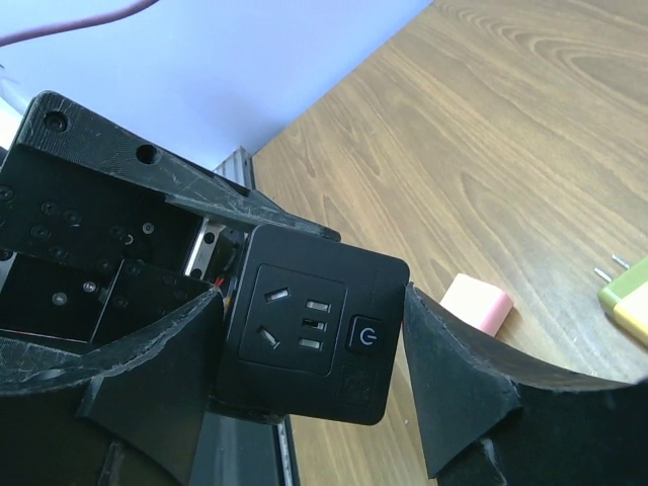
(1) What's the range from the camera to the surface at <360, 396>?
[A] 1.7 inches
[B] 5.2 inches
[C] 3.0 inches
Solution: B
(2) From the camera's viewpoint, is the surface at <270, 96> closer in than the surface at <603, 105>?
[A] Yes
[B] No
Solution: B
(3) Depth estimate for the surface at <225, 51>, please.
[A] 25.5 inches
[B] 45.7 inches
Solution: A
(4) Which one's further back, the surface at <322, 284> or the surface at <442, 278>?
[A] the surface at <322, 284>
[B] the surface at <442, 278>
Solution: B
